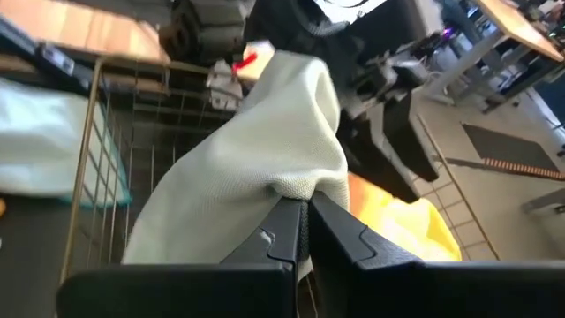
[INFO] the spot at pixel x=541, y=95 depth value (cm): 398.3
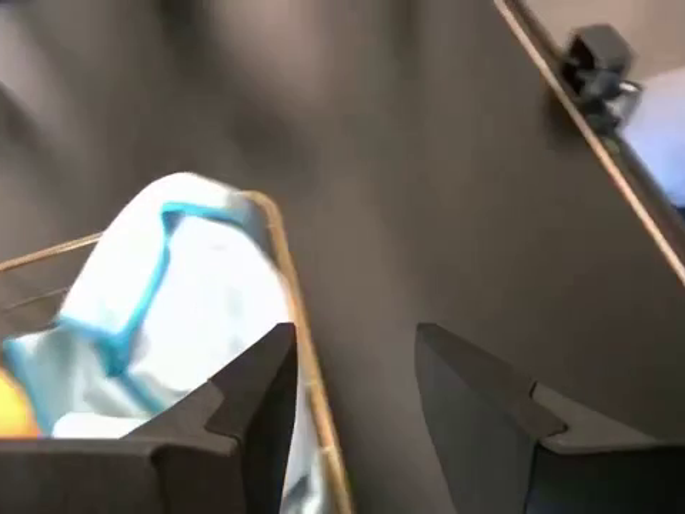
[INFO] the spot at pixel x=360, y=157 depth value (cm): 40.9
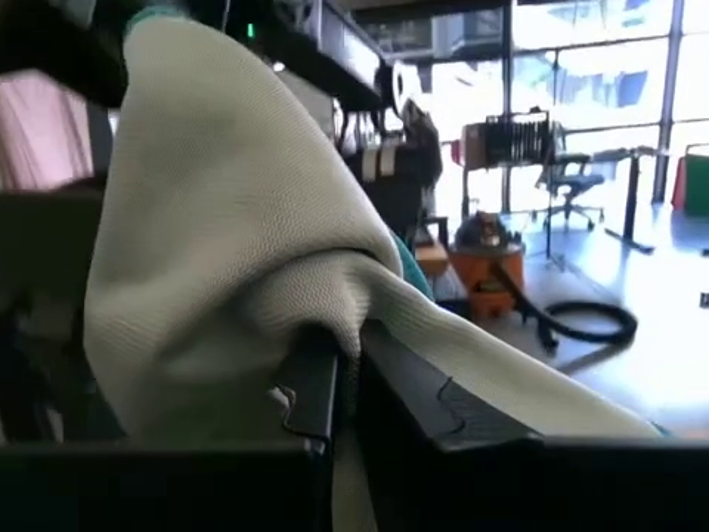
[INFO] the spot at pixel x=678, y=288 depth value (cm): 344.2
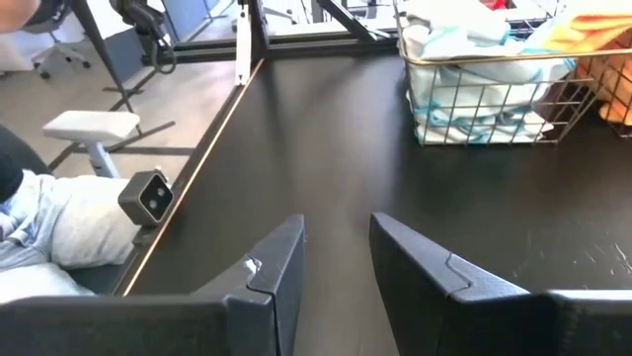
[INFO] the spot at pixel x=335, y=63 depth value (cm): 60.9
